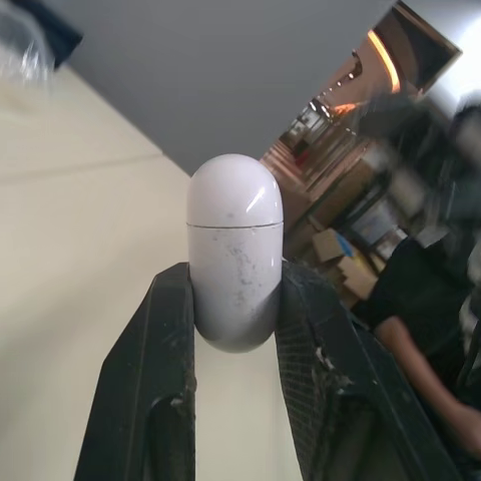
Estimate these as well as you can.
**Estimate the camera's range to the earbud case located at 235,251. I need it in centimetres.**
7.8

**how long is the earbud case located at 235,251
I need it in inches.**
1.6

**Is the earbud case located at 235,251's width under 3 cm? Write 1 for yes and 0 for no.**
1

